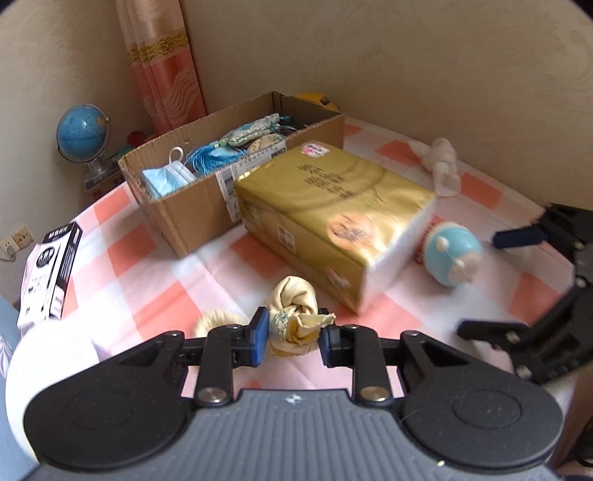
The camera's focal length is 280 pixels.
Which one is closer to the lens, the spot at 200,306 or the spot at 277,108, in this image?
spot at 200,306
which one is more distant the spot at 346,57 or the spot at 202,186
spot at 346,57
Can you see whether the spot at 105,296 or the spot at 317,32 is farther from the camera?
spot at 317,32
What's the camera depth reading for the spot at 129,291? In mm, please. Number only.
225
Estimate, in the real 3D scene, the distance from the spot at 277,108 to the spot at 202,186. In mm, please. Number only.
214
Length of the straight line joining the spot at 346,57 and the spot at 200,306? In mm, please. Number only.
409
